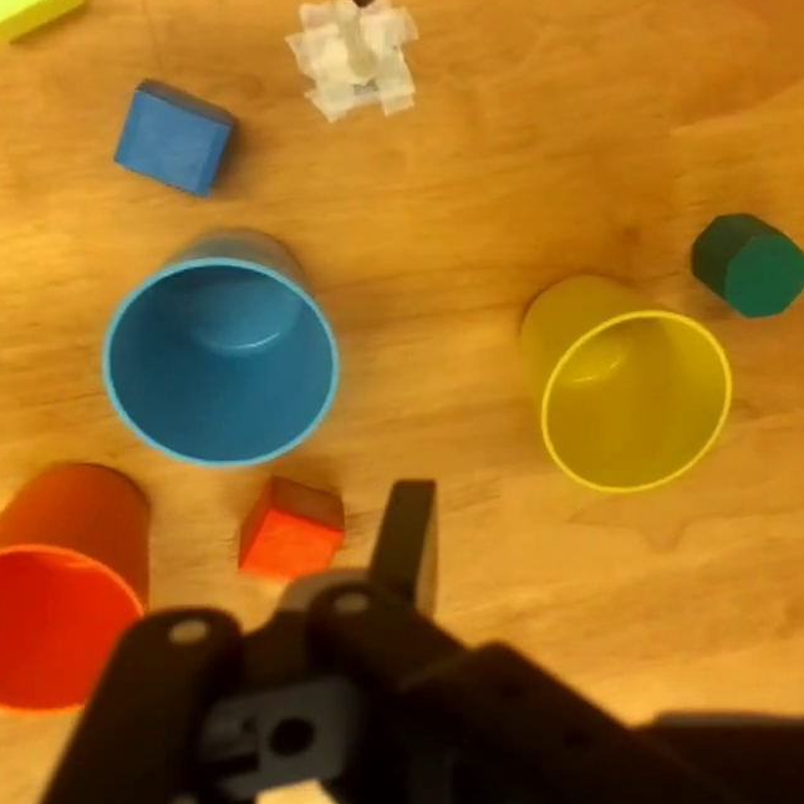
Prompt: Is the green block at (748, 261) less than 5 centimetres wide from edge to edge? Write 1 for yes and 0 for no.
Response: 1

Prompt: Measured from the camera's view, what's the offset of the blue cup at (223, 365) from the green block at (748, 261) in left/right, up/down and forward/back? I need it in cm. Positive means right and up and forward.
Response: -22.4, -4.5, -0.4

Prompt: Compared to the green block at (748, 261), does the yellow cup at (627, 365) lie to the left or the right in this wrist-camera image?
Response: left

